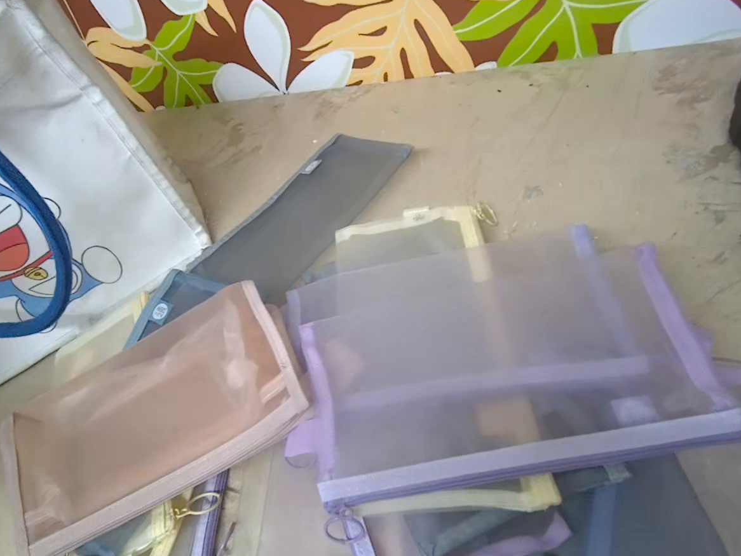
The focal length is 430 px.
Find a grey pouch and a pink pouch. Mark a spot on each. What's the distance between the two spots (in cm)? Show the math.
Grey pouch: at (304, 208), depth ≈ 44.4 cm
Pink pouch: at (145, 424), depth ≈ 32.7 cm
Gap in the image plane ≈ 22.1 cm
Depth gap = 44.4 - 32.7 = 11.7 cm
Straight-line distance = √(gap in the image plane² + depth gap²) = √(22.1² + 11.7²) = 25.0 cm
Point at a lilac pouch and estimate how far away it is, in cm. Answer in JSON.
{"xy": [502, 351], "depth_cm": 26.2}
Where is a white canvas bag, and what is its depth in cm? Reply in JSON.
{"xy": [118, 208], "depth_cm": 39.9}
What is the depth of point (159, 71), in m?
0.65
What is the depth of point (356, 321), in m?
0.30
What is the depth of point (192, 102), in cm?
67.2
